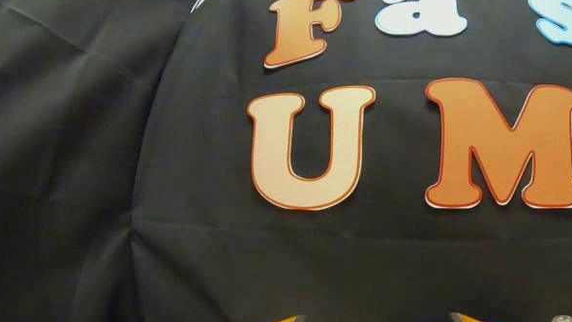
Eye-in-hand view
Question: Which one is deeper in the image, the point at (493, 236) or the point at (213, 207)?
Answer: point at (213, 207)

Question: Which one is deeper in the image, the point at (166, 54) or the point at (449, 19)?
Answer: point at (166, 54)

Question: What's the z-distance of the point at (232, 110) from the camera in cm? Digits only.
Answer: 82.1

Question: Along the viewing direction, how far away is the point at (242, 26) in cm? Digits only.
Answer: 89.8

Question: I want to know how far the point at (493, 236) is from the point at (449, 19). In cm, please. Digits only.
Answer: 62.0

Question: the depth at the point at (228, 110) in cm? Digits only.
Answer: 82.5

